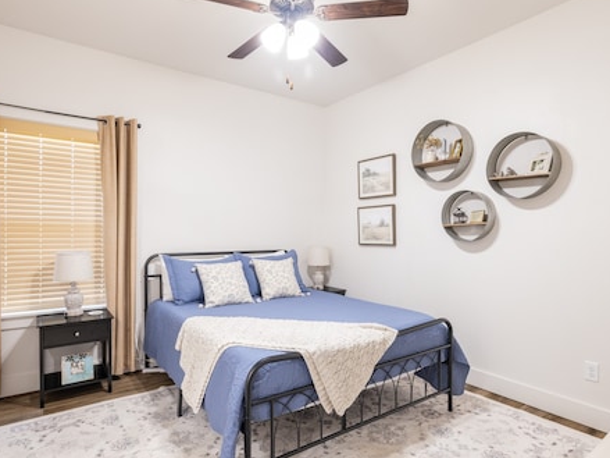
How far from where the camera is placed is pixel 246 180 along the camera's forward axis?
4456 mm

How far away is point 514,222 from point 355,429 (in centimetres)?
198

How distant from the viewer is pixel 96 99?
11.8 ft

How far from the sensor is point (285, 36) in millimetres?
2507

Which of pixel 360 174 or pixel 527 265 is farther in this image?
pixel 360 174

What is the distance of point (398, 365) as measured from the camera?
2545mm

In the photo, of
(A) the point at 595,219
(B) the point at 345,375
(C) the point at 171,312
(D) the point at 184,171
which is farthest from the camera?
(D) the point at 184,171

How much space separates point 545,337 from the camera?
114 inches

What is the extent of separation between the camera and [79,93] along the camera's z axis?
353 cm

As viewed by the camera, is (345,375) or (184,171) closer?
(345,375)

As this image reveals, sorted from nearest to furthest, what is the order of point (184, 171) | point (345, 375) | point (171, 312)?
point (345, 375), point (171, 312), point (184, 171)

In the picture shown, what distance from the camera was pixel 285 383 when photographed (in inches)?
79.8

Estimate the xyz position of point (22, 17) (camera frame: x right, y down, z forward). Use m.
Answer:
(-2.10, -1.57, 3.11)

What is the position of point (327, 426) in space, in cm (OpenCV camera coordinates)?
(15, 130, 258)

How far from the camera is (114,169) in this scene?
3.54m

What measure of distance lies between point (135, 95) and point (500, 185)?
10.8ft

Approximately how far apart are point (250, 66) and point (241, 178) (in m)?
1.14

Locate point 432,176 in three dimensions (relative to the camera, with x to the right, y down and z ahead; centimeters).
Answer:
(119, -49, 372)

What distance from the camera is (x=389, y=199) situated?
4.16m

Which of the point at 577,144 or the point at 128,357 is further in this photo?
the point at 128,357

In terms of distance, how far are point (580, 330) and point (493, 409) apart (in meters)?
0.83

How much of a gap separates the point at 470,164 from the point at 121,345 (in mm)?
3400

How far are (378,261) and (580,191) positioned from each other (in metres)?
2.00
